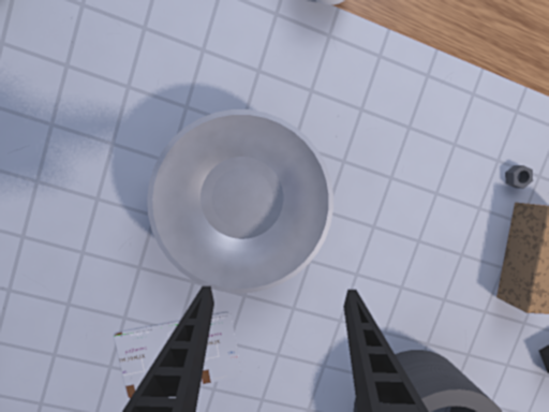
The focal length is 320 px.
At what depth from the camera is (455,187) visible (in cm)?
25.1

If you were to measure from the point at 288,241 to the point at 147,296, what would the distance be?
0.11 meters

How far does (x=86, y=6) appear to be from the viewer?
0.676ft

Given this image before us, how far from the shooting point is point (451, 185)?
251 millimetres

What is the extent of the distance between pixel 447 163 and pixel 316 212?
0.386 feet

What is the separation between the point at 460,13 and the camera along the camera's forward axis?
0.23m

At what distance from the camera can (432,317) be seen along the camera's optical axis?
264 mm

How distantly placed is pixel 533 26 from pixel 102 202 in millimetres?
343

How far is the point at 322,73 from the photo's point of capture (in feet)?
0.75

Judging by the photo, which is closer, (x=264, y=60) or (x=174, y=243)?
(x=174, y=243)

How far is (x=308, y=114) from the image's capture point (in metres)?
0.23

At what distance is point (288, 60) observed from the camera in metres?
0.23

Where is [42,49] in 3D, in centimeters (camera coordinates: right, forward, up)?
(-14.9, 20.6, 10.0)

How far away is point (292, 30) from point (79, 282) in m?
0.23

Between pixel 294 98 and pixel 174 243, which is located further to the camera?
pixel 294 98

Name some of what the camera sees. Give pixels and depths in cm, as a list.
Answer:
- nut (523, 176): 25.3 cm
- box (527, 260): 24.3 cm
- bowl (240, 201): 22.9 cm
- card (152, 338): 23.8 cm

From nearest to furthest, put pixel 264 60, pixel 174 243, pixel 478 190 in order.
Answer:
pixel 174 243 < pixel 264 60 < pixel 478 190

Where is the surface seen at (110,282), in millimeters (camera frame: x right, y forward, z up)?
(-117, 230, -55)
